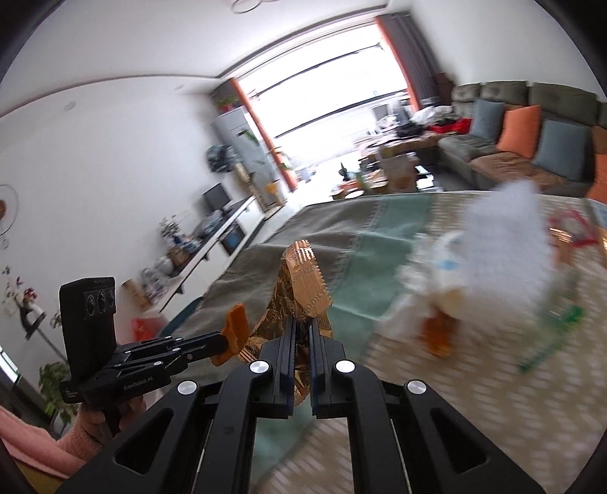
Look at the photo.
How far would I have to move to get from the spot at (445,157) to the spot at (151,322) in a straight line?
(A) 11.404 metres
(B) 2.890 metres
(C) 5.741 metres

(B)

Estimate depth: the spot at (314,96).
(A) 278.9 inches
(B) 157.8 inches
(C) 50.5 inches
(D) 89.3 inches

(B)

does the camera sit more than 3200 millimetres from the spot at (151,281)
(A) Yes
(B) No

(B)

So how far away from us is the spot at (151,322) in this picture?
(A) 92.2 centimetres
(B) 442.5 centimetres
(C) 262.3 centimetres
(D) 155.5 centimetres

(D)

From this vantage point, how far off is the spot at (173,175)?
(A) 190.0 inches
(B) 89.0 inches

(B)

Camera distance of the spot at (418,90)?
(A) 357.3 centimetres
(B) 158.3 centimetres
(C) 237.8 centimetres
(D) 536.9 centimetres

(C)

